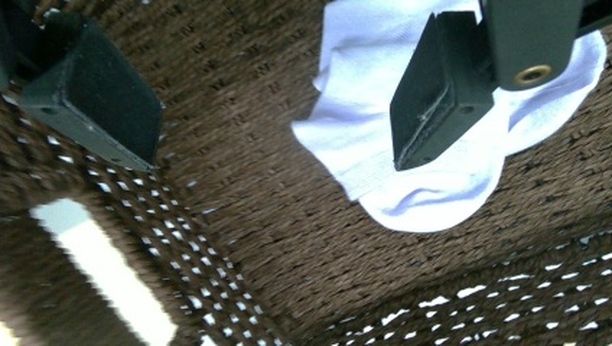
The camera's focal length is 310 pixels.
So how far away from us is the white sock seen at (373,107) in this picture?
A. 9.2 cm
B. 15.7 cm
B. 15.7 cm
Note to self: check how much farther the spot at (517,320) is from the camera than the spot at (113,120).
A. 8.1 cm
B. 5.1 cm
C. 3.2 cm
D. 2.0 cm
A. 8.1 cm
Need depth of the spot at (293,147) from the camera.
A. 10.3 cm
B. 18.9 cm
B. 18.9 cm
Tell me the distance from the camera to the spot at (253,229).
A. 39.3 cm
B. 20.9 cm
B. 20.9 cm
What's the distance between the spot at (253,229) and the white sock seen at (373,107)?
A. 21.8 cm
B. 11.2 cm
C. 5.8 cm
B. 11.2 cm
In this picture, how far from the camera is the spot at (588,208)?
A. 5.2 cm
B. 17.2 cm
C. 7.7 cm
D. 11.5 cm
B. 17.2 cm
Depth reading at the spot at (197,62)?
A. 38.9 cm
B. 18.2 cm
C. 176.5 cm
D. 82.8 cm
B. 18.2 cm
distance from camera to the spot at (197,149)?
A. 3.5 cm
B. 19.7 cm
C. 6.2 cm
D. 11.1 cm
B. 19.7 cm
